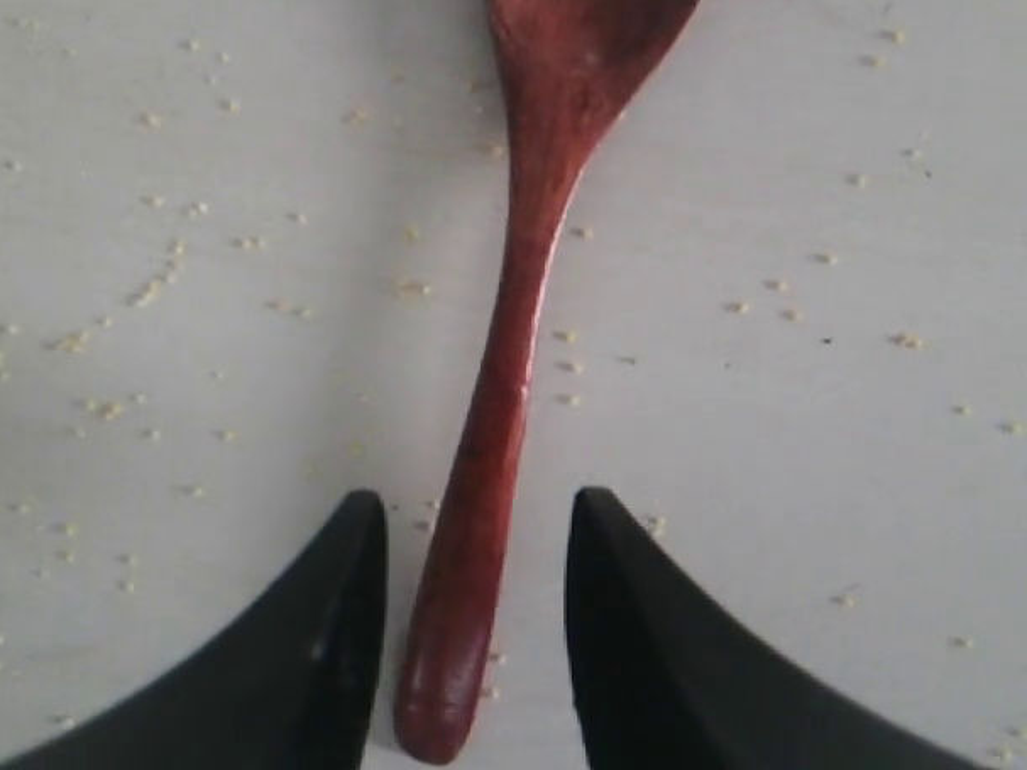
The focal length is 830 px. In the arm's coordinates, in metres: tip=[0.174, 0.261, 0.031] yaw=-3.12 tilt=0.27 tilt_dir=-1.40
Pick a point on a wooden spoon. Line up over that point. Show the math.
Wooden spoon: pixel (581, 26)
Going straight down, the gripper lands at: (482, 493)
Offset right in the image ≈ 0.014 m
Offset up in the image ≈ 0.082 m
Image right, in the arm's axes = (cos(yaw), sin(yaw)) = (cos(-3.12), sin(-3.12)) = (-1.000, -0.022)
Image up, in the arm's axes = (-sin(yaw), cos(yaw)) = (0.022, -1.000)
Move = offset right × image right + offset up × image up = 0.014 × (-1.000, -0.022) + 0.082 × (0.022, -1.000) = (-0.012, -0.082) m
Goal = tip + move = (0.174, 0.261) + (-0.012, -0.082) = (0.162, 0.179) m
Length of the move = √((-0.012)² + (-0.082)²) = 0.083 m
Lined up already (within 0.02 m)? 0.083 ≥ 0.02, so no
